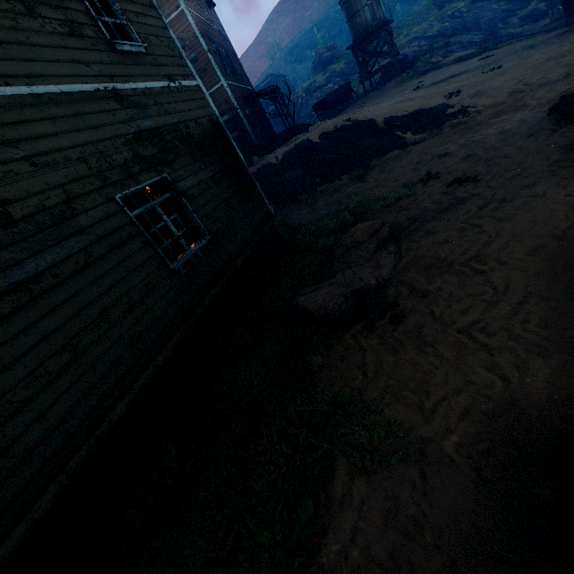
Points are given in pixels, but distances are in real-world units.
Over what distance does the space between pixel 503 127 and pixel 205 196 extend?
8662mm

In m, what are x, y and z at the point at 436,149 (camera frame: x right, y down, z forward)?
(5.13, -4.73, 9.85)

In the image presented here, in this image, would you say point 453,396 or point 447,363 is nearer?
point 453,396

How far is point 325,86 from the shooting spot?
3444cm

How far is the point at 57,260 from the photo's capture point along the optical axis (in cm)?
380

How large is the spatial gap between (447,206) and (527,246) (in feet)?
7.83

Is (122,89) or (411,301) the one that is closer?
(411,301)

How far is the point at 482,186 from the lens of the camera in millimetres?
5992

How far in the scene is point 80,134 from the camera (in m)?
4.52

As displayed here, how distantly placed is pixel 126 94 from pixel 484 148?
8.70 metres

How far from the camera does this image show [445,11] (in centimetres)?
3127

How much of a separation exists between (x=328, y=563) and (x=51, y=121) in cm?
627

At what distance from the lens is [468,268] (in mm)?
4203

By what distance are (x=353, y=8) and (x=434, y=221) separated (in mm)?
22944

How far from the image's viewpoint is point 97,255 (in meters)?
4.25

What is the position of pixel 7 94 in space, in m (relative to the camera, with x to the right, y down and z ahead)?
(-3.71, -2.55, 3.81)

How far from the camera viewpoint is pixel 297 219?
1156 centimetres

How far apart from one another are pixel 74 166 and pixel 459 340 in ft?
19.0

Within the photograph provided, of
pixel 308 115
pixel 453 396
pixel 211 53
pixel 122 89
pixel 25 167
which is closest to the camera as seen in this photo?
pixel 453 396

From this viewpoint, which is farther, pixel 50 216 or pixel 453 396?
pixel 50 216

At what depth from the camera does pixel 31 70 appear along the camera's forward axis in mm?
4156

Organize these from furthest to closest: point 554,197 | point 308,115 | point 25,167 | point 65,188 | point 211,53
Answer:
1. point 308,115
2. point 211,53
3. point 554,197
4. point 65,188
5. point 25,167

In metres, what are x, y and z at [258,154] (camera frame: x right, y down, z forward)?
(-1.96, -9.18, 19.92)
